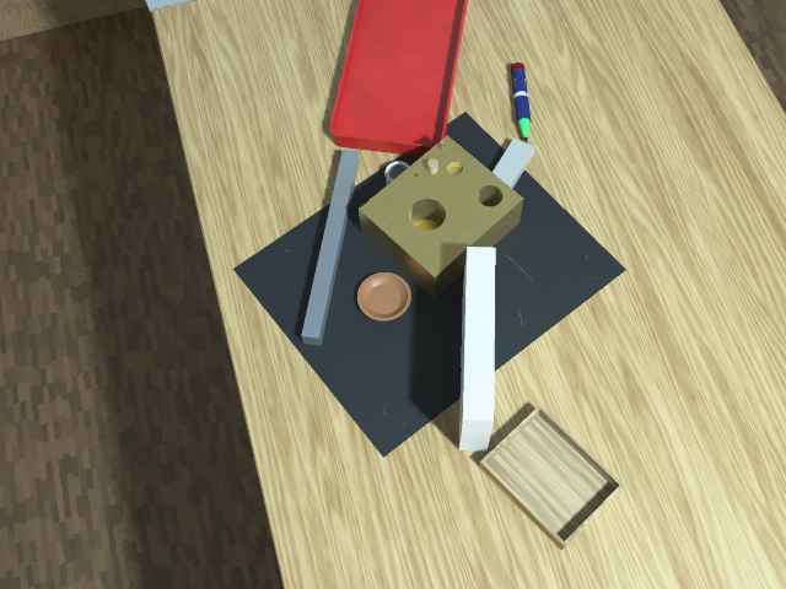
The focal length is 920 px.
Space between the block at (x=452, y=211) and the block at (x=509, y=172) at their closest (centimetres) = 1.0
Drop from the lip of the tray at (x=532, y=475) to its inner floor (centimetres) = 1.9
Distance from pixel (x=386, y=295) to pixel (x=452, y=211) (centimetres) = 12.0
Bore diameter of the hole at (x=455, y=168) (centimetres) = 1.7
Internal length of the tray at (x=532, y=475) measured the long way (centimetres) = 11.0
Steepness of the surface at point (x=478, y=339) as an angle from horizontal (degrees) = 0
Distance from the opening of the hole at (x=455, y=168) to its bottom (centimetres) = 1.0
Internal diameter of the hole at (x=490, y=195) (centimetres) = 2.8
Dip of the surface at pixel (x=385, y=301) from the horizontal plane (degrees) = 0
